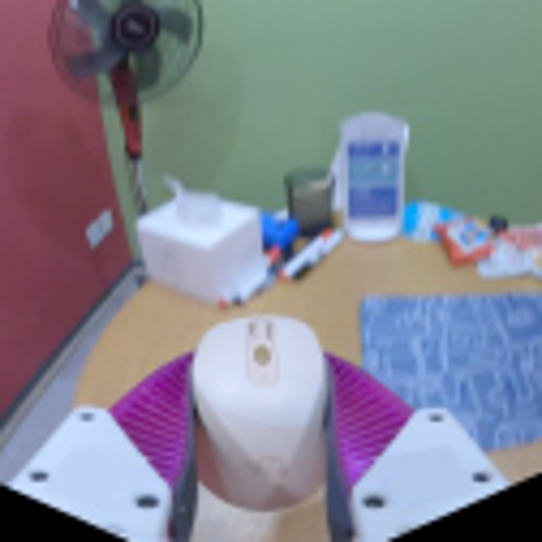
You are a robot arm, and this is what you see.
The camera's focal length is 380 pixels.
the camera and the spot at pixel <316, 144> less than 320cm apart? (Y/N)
Y
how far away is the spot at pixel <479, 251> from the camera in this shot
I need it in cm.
Maybe 54.6cm.
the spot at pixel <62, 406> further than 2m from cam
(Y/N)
N
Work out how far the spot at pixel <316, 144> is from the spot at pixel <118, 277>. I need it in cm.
My estimate is 113.8cm.
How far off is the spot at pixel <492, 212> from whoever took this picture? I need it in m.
The spot at pixel <492, 212> sits about 1.344m away.
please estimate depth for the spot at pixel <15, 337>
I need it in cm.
Roughly 111.8cm.
